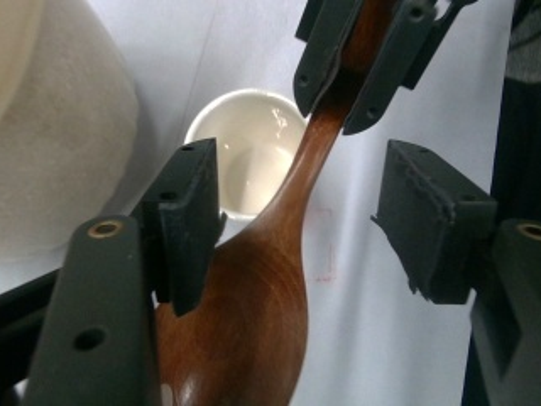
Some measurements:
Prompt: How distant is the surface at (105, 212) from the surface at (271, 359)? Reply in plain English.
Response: Looks like 17.8 cm.

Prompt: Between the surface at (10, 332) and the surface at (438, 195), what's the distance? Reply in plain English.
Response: That's roughly 9.0 cm.

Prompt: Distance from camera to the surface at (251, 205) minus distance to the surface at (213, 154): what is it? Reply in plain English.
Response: Approximately 11.4 cm.

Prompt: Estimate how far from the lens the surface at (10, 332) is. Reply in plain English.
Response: Its depth is about 6.9 cm.

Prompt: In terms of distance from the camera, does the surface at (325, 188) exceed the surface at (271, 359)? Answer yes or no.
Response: Yes.

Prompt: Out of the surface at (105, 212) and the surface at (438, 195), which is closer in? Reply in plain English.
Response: Closer: the surface at (438, 195)

